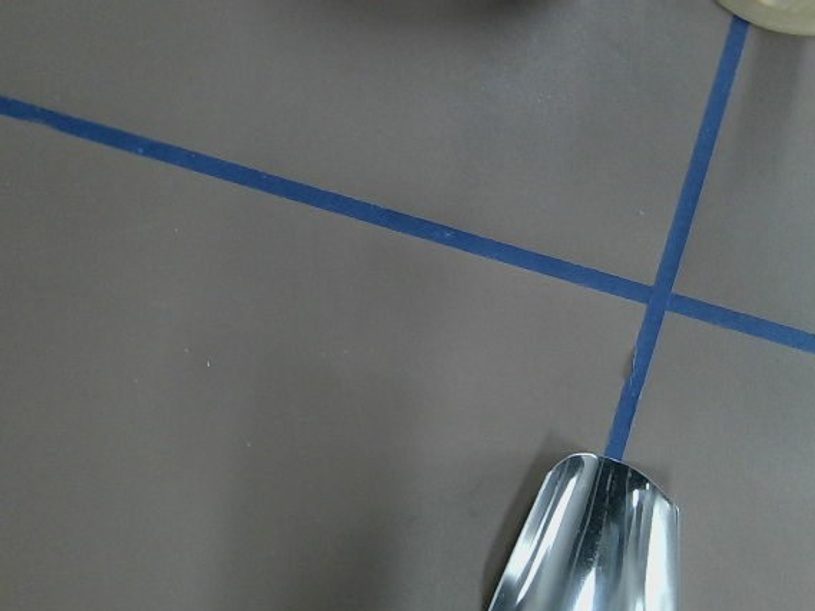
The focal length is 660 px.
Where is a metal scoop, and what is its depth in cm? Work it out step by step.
Pixel: (583, 608)
Opposite edges: (506, 570), (678, 570)
Apparent span = 678 - 506 = 172 px
Actual span ~ 8.8 cm
Depth = focal length * actual span / apparent span = 660 * 8.8 / 172 = 33.8 cm
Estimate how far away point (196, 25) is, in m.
0.351
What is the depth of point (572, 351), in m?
0.351
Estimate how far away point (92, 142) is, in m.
0.348
